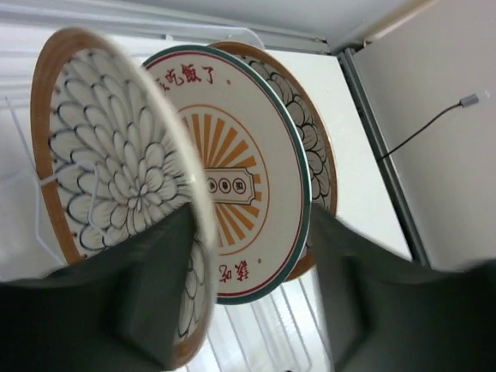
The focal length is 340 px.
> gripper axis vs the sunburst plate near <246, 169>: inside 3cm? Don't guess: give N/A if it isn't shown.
no
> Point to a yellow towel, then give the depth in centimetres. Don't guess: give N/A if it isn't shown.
N/A
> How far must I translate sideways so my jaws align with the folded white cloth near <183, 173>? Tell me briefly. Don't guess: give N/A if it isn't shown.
N/A
